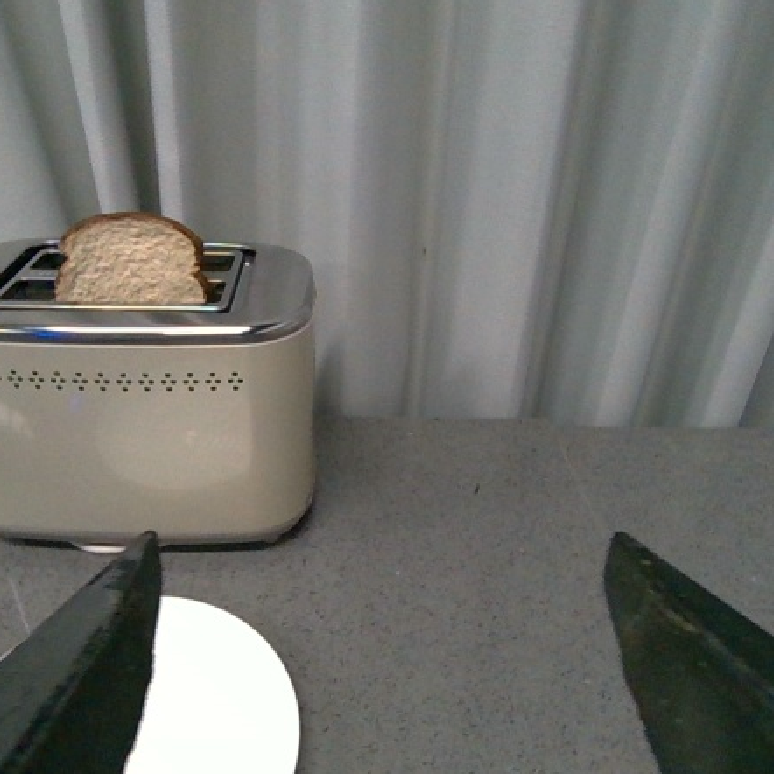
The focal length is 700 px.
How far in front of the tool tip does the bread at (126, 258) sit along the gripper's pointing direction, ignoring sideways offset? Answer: 13.8 in
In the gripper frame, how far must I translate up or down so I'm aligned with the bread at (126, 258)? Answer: 3.1 in down
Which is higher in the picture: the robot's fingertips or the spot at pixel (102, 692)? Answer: The robot's fingertips
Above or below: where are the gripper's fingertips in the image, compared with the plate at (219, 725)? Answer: Above
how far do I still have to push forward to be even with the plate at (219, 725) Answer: 6.5 in
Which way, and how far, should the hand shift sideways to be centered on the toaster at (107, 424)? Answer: 5.4 in to the left
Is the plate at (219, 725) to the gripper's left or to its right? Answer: Left
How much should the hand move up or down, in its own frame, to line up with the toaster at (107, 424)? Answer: 6.6 in down
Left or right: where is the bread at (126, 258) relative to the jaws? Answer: Left
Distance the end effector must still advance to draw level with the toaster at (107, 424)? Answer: 11.5 in
